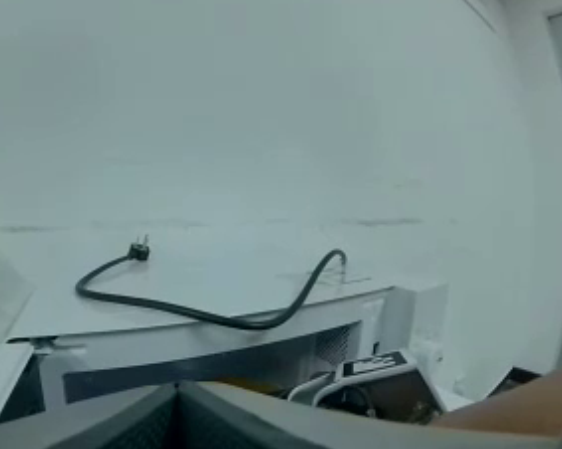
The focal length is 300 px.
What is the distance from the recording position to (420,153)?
0.964 metres

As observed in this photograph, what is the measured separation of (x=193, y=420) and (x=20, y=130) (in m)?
0.516

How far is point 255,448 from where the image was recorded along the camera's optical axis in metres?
0.066

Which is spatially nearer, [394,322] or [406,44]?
[394,322]

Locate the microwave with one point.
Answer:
(201, 342)

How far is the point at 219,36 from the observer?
560 mm

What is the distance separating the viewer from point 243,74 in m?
0.590

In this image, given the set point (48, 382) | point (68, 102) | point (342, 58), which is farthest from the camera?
point (342, 58)

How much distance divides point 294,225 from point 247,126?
9.14 inches

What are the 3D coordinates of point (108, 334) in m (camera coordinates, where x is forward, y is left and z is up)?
(0.180, 0.118, -0.080)

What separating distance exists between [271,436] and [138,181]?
1.591 feet

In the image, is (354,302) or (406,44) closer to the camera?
(354,302)

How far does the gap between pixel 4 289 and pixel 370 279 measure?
0.543 meters

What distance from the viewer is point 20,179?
353mm

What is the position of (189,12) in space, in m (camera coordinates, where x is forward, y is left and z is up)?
(0.521, 0.160, 0.438)

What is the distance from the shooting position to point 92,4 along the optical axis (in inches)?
16.02

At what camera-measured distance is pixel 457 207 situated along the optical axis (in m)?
1.128

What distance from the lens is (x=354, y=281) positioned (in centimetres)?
36.1
